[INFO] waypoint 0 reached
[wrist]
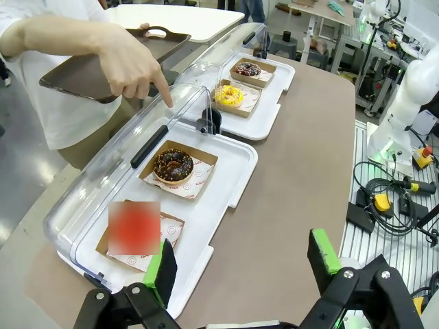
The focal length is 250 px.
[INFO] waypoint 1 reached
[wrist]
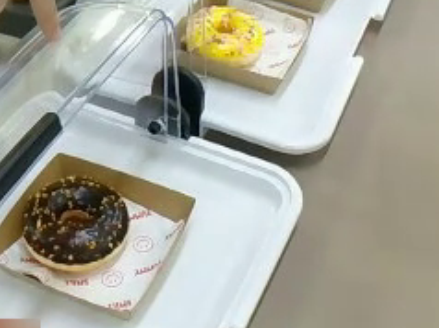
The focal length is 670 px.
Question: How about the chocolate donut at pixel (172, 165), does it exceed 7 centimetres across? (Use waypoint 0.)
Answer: yes

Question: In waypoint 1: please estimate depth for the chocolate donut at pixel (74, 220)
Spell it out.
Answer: fifty-seven centimetres

